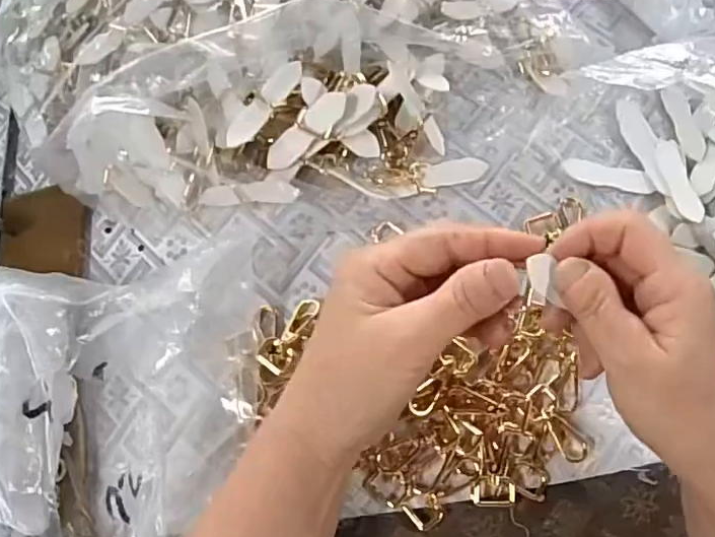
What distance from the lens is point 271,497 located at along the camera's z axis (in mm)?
264

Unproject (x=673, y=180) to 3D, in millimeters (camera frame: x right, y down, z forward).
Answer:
(204, -62, 369)

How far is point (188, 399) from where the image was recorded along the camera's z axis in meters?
0.360

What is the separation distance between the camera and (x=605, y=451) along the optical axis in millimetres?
323

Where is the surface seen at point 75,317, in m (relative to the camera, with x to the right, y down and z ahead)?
(-0.159, 0.023, 0.323)

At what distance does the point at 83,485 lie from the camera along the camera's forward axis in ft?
1.124

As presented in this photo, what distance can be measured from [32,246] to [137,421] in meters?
0.151

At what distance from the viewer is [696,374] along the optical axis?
0.753ft

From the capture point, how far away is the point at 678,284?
236mm

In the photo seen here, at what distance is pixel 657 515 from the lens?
1.013ft

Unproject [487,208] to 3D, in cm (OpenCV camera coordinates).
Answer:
(8.1, -3.8, 38.6)

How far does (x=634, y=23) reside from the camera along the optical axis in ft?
1.424

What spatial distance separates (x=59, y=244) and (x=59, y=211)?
28 mm

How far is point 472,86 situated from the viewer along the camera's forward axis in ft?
1.375
